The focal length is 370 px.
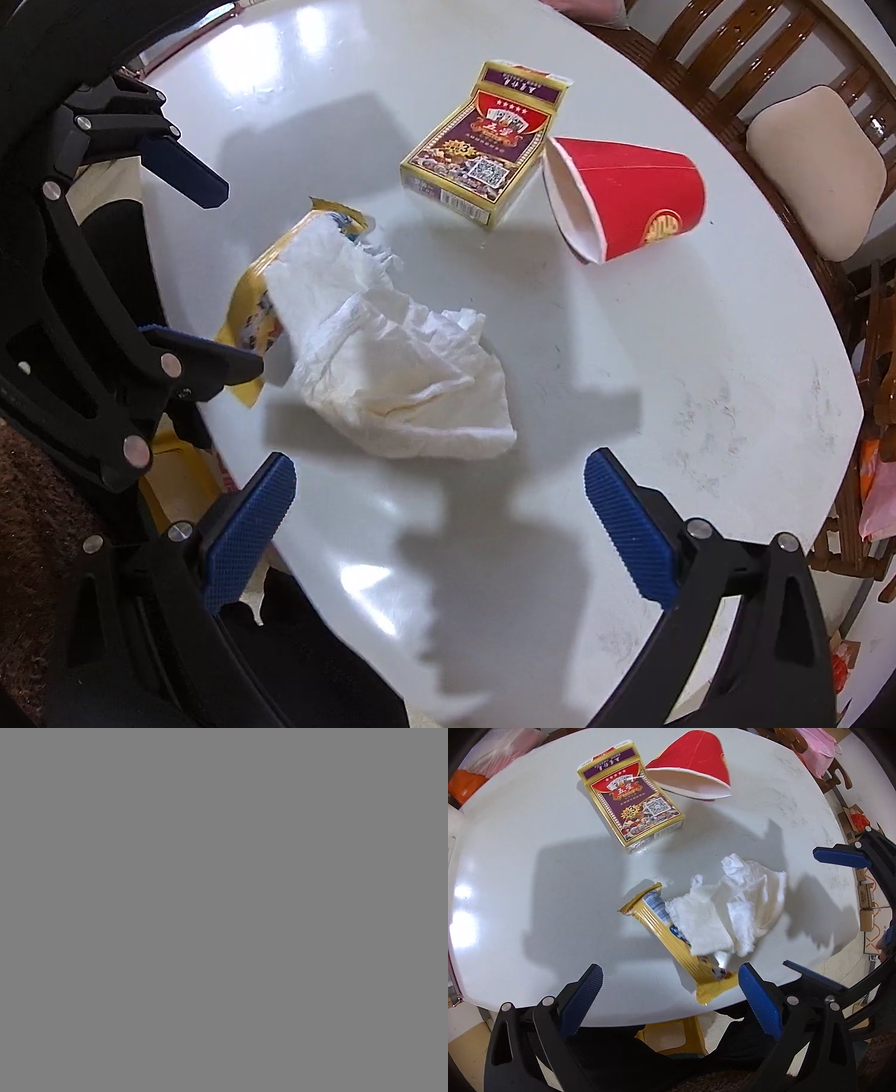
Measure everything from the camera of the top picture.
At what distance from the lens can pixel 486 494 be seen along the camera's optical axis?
0.16 m

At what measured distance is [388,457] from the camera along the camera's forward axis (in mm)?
160

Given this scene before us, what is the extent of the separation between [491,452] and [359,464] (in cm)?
6.0

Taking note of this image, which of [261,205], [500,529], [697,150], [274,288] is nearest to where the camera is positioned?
[274,288]

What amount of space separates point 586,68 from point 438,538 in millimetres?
388

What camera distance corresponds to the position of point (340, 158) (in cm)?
19.1

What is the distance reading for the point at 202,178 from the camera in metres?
0.13

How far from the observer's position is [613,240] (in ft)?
0.51

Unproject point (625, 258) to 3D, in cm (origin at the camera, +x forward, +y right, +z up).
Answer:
(19.1, 10.5, 6.1)

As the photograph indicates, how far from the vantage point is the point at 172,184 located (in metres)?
0.12

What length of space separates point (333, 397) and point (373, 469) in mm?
40

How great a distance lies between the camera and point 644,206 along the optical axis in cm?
14.9

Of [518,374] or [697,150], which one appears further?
[697,150]

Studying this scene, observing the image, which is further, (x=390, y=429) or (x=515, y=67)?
(x=515, y=67)

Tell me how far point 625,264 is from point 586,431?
10.1 centimetres

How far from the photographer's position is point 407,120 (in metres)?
0.20

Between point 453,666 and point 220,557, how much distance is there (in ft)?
0.48

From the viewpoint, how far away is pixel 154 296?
0.576 ft

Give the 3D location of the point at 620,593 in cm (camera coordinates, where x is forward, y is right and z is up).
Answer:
(15.2, 9.3, -12.4)

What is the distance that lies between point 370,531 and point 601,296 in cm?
16.7

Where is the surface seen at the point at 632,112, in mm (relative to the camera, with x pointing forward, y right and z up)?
(228, 159, 214)

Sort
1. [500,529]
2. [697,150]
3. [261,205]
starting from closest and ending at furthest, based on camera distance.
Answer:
1. [500,529]
2. [261,205]
3. [697,150]

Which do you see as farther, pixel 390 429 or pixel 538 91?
pixel 538 91
